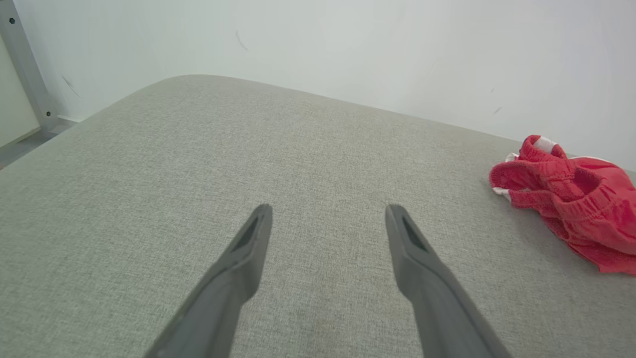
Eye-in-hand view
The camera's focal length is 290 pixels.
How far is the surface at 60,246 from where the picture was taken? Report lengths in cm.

18.8 cm.

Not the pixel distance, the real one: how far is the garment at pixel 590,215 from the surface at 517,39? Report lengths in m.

0.448 m.

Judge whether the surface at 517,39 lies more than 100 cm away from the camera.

Nope.

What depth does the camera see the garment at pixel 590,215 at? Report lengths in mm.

215 mm.

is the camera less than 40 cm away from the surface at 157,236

Yep.

